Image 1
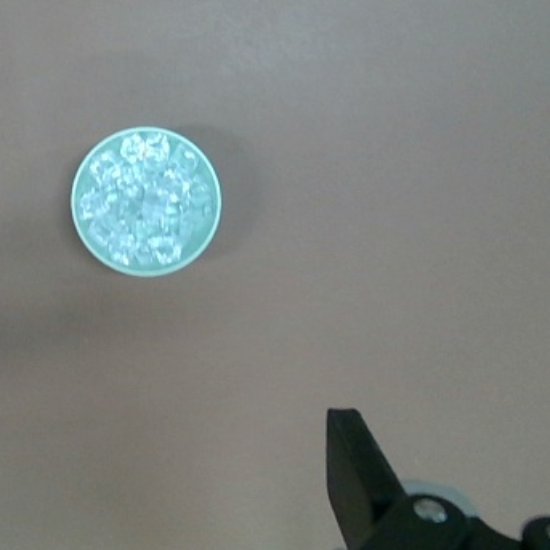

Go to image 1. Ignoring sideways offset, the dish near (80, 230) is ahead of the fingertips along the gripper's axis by 402 mm.
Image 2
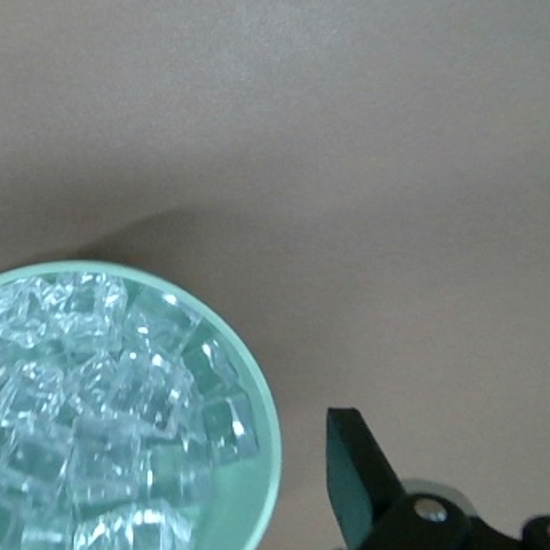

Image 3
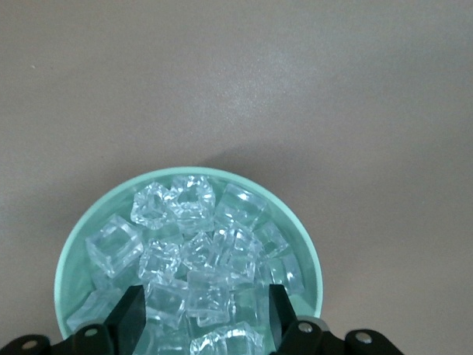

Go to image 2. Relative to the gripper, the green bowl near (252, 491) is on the right.
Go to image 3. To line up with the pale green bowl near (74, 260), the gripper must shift left.
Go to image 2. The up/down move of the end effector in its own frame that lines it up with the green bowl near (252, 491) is 45 mm down.
